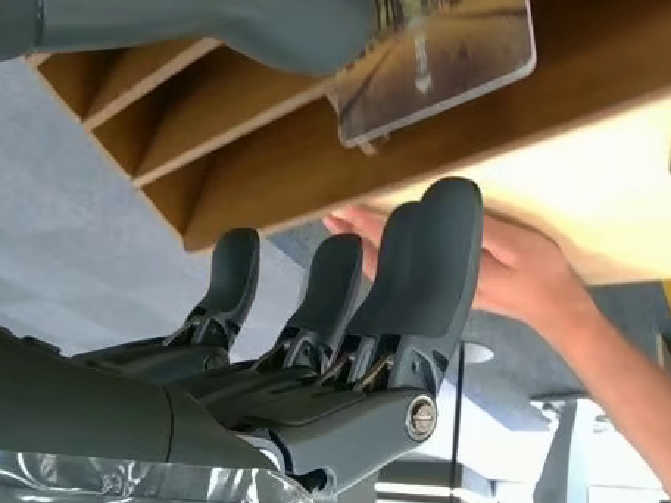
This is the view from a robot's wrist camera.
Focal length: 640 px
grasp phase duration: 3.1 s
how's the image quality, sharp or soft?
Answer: A bit soft, with some blur
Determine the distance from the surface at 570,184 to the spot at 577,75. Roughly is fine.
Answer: approximately 241mm
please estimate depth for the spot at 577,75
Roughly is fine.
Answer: approximately 144mm
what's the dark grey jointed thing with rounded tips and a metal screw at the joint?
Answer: It's a robotic hand with several fingers.
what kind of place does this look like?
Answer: It looks like an indoor space with a grey floor.
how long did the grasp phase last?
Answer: 3.1 s
